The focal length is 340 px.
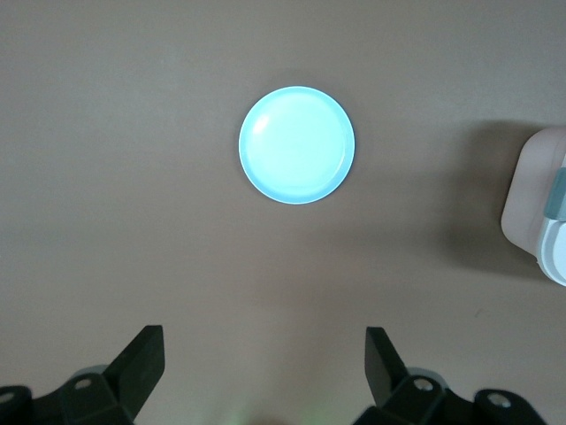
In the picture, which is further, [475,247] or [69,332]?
[69,332]

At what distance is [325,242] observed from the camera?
0.599 meters

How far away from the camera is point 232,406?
68.0 centimetres

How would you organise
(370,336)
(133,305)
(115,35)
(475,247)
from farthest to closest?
(133,305)
(475,247)
(115,35)
(370,336)

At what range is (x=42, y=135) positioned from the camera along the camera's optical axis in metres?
0.570

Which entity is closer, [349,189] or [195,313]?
[349,189]

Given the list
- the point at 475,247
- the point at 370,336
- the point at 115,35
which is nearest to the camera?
the point at 370,336

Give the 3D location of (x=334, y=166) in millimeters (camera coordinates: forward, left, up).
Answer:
(561, -80, 81)

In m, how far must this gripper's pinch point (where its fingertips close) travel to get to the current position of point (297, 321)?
0.490

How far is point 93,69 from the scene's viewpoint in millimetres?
545

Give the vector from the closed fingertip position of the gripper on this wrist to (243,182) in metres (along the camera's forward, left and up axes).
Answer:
(0.416, 0.061, 0.119)

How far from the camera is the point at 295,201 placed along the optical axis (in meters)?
0.567

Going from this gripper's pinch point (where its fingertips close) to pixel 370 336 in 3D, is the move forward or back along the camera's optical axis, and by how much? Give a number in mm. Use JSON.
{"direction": "back", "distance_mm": 19}

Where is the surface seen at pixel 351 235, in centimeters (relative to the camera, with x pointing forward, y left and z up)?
(59.6, -11.4, -3.4)

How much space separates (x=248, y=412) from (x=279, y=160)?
50.1cm

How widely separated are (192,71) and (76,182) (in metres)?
0.277

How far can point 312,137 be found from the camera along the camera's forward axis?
55.4cm

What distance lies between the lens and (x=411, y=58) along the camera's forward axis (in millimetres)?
531

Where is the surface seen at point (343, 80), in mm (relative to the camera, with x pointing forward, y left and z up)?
(540, -91, 215)

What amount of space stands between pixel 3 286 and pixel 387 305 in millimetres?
712

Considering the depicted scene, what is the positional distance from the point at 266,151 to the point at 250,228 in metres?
0.136

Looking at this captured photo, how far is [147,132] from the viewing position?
1.854 feet

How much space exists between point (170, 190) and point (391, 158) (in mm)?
376

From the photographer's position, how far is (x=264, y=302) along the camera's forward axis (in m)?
0.627

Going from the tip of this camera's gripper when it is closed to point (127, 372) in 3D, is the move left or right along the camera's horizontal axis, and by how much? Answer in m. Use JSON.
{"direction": "left", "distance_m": 0.044}

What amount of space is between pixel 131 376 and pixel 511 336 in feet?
2.351
